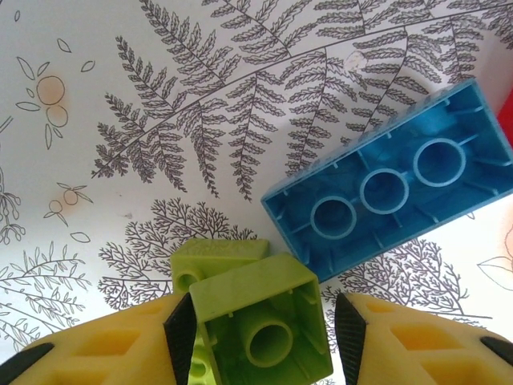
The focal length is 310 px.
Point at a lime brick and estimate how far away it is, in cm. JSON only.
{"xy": [259, 310], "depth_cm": 8.3}
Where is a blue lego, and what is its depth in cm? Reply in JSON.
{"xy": [435, 164], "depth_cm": 8.9}
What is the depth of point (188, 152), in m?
0.118
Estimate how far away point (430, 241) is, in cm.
10.9
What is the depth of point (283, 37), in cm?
10.5
